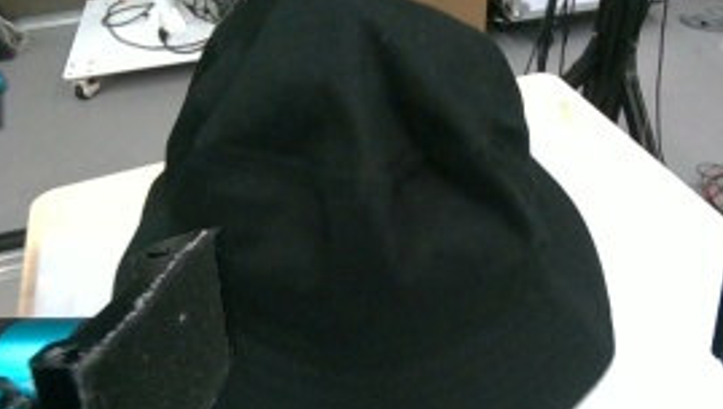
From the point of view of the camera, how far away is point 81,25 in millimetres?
2295

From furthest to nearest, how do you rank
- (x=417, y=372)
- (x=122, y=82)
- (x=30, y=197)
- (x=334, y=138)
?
(x=122, y=82), (x=30, y=197), (x=417, y=372), (x=334, y=138)

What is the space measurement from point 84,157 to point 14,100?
50.3cm

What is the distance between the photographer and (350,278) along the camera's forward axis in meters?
0.229

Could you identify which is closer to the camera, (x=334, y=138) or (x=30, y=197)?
(x=334, y=138)

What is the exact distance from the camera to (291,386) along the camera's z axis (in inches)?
10.27

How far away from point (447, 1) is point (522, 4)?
0.916ft

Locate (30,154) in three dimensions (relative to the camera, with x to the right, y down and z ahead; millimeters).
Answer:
(-965, -145, 1804)

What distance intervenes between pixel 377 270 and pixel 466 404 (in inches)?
3.22

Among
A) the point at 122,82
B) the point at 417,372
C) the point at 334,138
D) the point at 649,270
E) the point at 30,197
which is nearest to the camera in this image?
the point at 334,138

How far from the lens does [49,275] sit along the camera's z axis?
50.1 cm

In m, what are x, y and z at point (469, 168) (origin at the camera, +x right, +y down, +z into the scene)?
(0.044, -0.015, 0.235)

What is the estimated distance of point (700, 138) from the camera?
5.471ft

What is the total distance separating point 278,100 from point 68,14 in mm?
2691

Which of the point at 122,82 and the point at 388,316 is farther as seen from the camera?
the point at 122,82

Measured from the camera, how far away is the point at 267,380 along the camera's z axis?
0.865 feet

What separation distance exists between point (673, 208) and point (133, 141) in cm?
164.4

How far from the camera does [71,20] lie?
2.530 metres

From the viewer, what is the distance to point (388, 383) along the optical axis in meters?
0.253

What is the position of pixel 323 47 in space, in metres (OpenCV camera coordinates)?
(-0.014, -0.059, 0.224)

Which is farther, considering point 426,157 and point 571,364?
point 571,364

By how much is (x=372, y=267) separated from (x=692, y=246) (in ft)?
1.152

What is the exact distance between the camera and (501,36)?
6.910 feet
